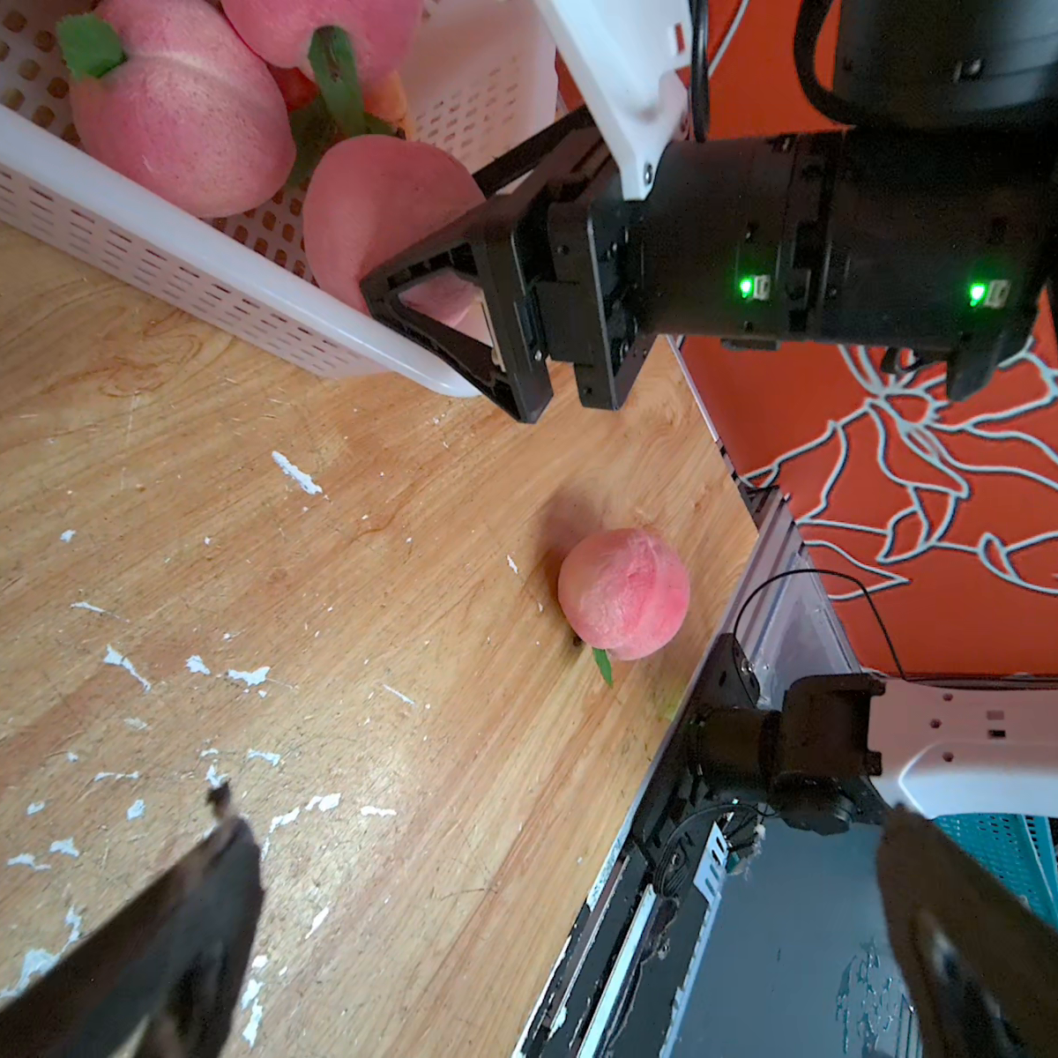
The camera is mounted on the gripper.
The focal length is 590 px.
Question: Is the peach at (625, 575)'s width bigger than 17 cm?
Answer: No.

Question: please estimate depth for the peach at (625, 575)
[centimeters]
Answer: 35.3 cm.

